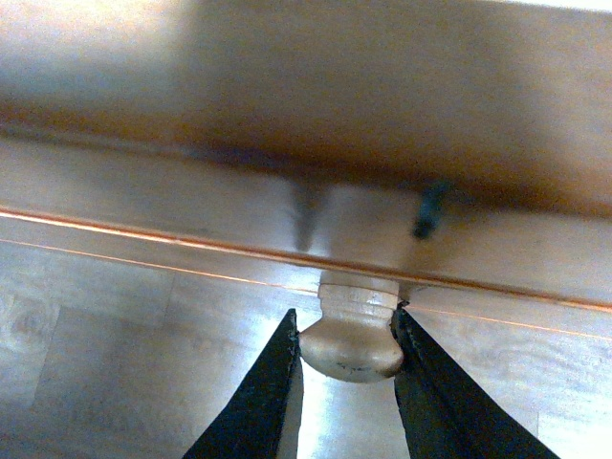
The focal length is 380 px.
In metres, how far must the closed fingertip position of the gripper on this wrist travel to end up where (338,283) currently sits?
0.02

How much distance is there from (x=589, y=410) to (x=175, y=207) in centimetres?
56.9

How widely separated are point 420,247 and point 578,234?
0.82 inches

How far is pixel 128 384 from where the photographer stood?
0.46m

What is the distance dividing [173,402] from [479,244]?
48.0 centimetres

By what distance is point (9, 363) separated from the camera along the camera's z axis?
470 millimetres

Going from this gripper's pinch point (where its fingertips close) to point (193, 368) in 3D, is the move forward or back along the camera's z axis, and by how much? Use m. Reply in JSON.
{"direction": "forward", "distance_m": 0.359}

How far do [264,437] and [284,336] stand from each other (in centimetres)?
2.7

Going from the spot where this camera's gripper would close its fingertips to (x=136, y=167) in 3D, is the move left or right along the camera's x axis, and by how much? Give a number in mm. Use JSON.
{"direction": "left", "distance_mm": 30}

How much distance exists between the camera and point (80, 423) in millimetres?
451

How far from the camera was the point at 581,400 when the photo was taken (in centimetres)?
45.2

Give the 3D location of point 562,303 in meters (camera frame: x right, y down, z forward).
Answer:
(0.054, 0.015, 0.080)

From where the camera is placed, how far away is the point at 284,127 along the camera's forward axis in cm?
4.3

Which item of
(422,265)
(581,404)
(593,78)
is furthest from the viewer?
(581,404)

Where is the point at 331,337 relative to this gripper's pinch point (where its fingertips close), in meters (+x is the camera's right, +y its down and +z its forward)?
(-0.002, 0.000, -0.017)

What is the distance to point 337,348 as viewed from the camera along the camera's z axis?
0.267ft

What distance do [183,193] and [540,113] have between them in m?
0.05

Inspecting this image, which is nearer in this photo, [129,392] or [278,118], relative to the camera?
[278,118]

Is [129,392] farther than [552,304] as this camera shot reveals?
Yes

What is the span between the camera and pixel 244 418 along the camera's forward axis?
2.52 inches

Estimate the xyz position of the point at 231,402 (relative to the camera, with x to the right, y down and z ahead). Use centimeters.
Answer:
(-1.3, 3.0, 6.7)

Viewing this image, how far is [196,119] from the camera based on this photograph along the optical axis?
0.142ft

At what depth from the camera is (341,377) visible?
8.2 centimetres

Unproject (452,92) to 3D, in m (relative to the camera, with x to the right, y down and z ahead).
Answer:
(0.016, -0.015, 0.040)

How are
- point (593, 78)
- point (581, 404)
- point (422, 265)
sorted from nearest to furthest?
point (593, 78) → point (422, 265) → point (581, 404)

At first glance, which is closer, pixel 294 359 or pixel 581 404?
pixel 294 359

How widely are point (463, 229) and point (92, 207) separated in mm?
64
